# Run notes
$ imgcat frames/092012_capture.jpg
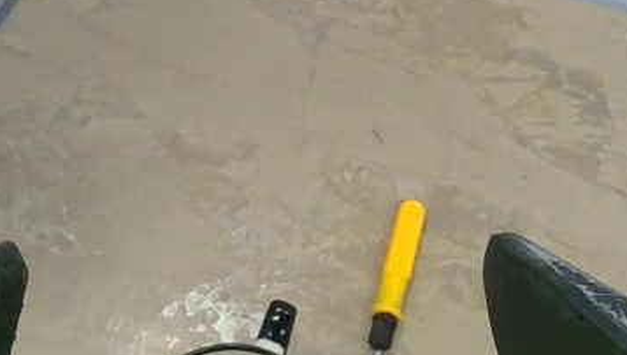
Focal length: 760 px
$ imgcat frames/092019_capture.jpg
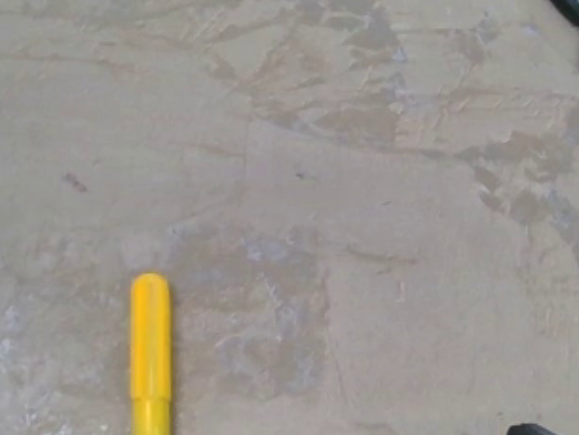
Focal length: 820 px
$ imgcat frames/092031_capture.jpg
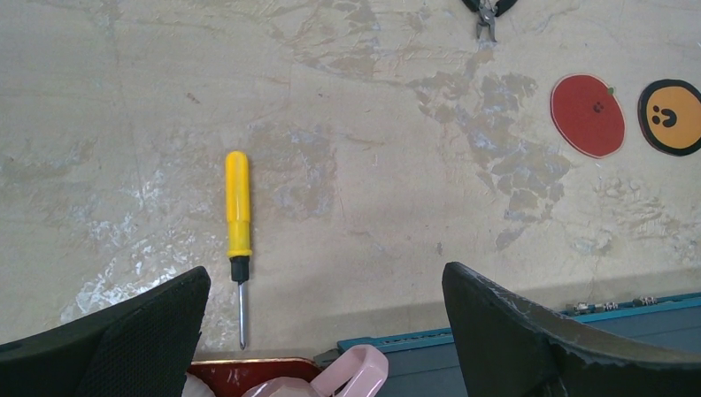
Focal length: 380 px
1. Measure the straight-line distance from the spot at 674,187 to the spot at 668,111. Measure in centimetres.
~8.1 cm
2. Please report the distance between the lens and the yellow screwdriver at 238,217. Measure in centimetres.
~28.3 cm
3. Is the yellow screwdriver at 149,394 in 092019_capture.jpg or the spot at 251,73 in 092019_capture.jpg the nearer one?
the yellow screwdriver at 149,394 in 092019_capture.jpg
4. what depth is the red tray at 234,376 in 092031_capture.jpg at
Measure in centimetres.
~26.4 cm
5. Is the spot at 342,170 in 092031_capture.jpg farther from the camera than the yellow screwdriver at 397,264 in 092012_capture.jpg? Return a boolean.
false
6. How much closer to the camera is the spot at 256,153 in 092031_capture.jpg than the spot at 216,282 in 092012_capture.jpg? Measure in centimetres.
14.5 cm
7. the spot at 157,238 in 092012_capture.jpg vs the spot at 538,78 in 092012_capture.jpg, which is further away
the spot at 538,78 in 092012_capture.jpg
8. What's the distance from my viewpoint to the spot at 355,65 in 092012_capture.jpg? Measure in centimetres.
~55.7 cm
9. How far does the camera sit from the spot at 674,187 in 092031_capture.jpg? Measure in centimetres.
~37.8 cm
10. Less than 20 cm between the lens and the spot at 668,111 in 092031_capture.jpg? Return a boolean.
false
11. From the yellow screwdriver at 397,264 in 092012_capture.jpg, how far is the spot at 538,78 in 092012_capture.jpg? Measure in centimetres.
~20.7 cm
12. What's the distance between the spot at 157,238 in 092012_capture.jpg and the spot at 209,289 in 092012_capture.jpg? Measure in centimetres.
~4.6 cm
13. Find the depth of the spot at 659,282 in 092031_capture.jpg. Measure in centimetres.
~35.4 cm
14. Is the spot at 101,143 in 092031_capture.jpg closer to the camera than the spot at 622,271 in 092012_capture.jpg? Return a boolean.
true
